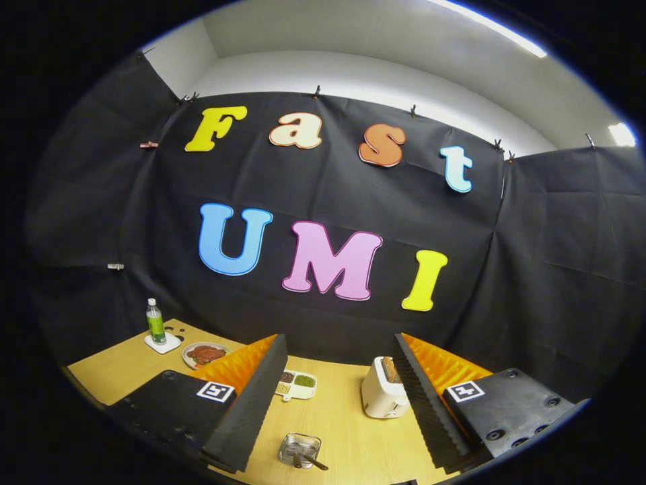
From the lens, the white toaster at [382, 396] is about 41.0 centimeters away.
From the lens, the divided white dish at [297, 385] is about 58.5 centimeters away.
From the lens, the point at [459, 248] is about 85.0 centimeters away.
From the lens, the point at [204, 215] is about 84.5 centimeters away.
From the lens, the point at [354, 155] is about 85.0 centimeters away.
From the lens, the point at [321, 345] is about 87.6 centimeters away.
